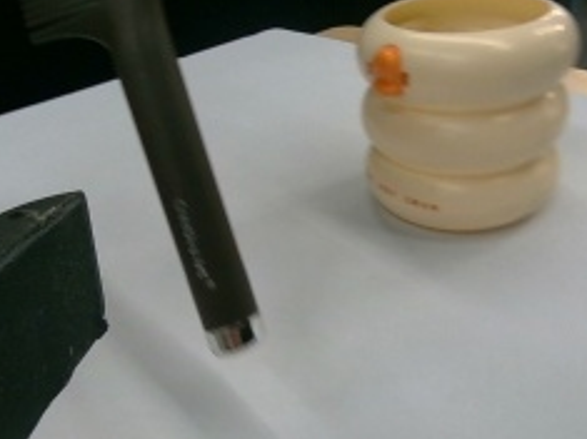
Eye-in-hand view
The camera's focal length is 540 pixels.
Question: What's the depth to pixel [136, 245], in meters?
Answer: 0.302 meters from the camera.

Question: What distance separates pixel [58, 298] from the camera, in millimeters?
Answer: About 79 millimeters.

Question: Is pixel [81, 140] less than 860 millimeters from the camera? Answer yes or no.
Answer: yes

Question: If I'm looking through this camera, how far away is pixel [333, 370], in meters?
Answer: Roughly 0.212 meters.

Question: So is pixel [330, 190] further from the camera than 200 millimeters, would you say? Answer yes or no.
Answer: yes

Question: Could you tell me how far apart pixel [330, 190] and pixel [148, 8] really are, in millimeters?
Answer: Close to 189 millimeters.

